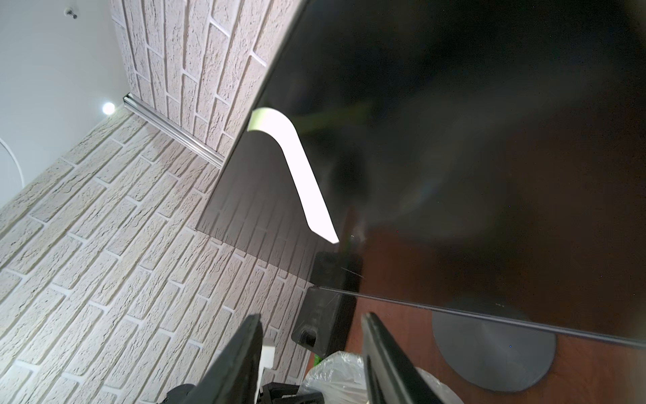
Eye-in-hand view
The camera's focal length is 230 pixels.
Depth reading at the sticky note at column 296, row 168? Answer: Depth: 14.7 cm.
How far away does the screen at column 489, row 139 sit from the point where this was shot? Answer: Looks like 8.8 cm.
Point column 268, row 330 — depth? Answer: Point column 268, row 330 sits about 82.5 cm away.
